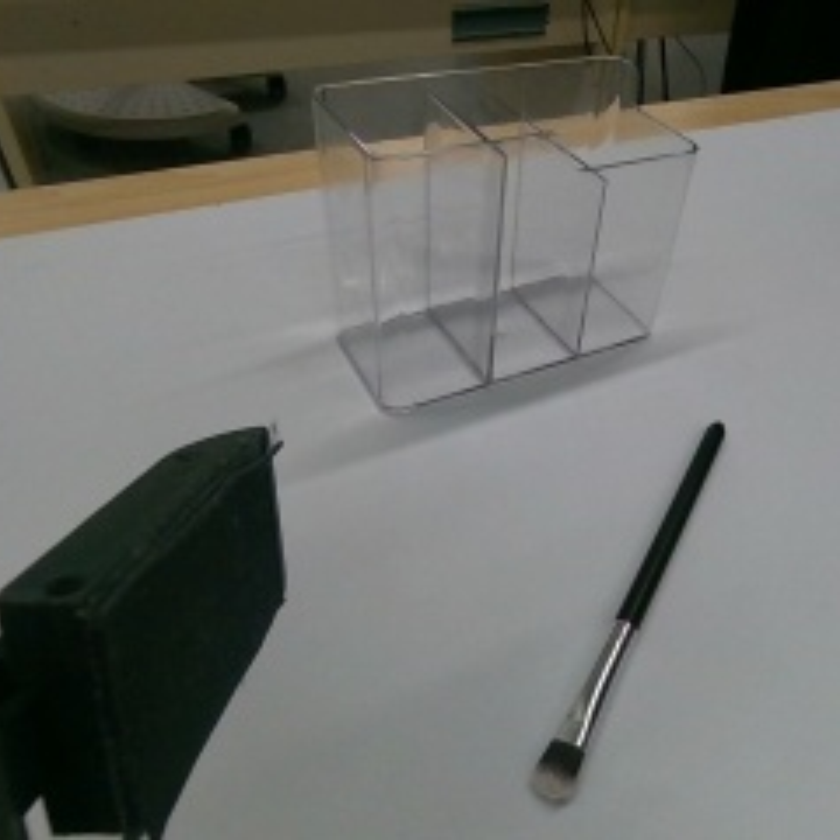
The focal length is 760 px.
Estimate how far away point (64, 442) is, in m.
0.263
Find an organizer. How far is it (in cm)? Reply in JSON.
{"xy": [498, 225], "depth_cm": 25.2}
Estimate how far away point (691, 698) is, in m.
0.211
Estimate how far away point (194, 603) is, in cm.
7.2
